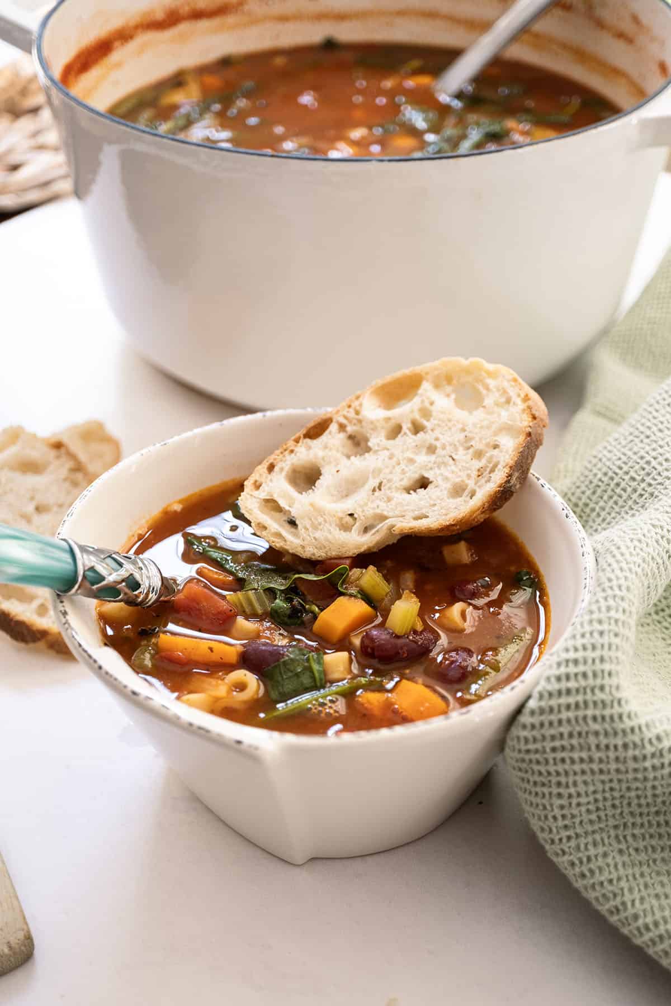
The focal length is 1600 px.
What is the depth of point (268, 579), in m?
0.485
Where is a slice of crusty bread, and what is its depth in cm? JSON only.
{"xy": [400, 460], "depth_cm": 50.7}
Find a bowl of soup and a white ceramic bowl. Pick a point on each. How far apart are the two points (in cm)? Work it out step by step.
Bowl of soup: at (325, 671), depth ≈ 44.6 cm
White ceramic bowl: at (288, 764), depth ≈ 40.8 cm
Offset across the image ≈ 2.2 cm
Depth offset = 44.6 − 40.8 = 3.8 cm
Straight-line distance = √(offset across the image² + depth offset²) = √(2.2² + 3.8²) = 4.4 cm
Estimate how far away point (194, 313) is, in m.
0.586
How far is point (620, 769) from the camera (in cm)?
43.0
